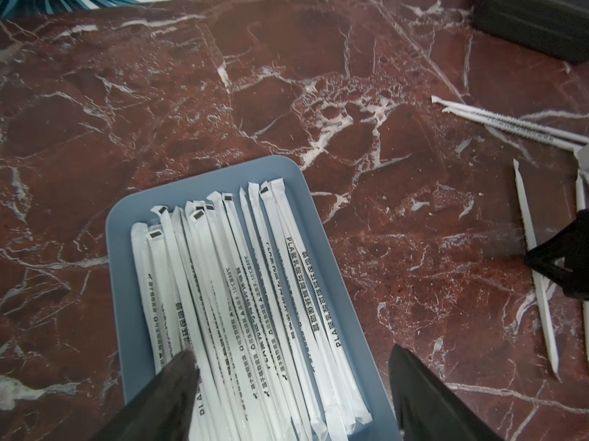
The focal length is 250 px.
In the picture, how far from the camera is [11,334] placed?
22.0cm

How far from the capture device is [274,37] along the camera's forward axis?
366 mm

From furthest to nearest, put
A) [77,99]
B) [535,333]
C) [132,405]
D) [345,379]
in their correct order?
[77,99]
[535,333]
[345,379]
[132,405]

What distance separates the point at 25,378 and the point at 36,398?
0.02m

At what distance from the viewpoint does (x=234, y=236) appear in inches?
10.10

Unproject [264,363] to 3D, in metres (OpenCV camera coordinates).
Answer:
(-0.027, 0.121, 0.223)

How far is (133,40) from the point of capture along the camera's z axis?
34.4 cm

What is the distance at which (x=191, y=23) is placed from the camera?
0.36 m

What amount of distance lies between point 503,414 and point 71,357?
1.283 feet

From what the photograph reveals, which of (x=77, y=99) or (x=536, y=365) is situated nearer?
(x=536, y=365)

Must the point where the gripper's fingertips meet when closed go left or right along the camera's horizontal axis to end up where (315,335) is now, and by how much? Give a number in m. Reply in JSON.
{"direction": "right", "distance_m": 0.020}

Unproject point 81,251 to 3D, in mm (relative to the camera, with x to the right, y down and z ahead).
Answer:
(-214, 30, 248)

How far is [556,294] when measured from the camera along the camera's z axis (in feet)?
0.88

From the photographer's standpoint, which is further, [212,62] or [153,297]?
[212,62]

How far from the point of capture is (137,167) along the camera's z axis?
28.2 cm

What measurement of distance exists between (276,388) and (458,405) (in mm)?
185

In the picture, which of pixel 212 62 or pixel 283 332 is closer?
pixel 283 332

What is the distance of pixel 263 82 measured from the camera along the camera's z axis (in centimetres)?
33.6

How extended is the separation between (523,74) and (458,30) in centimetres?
11.7

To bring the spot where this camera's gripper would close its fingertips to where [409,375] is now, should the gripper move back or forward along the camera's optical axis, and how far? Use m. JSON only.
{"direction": "back", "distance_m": 0.017}

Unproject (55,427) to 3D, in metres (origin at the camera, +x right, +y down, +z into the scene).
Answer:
(-0.195, 0.158, 0.202)

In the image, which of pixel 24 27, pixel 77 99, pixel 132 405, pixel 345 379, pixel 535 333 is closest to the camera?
pixel 132 405

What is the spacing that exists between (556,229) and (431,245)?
15.7cm

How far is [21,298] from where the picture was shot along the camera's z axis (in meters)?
0.23

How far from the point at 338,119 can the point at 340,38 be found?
5.69 inches

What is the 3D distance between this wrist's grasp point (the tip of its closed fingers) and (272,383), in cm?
14.8

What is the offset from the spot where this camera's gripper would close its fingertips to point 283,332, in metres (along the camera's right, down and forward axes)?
(-0.010, 0.048, 0.135)
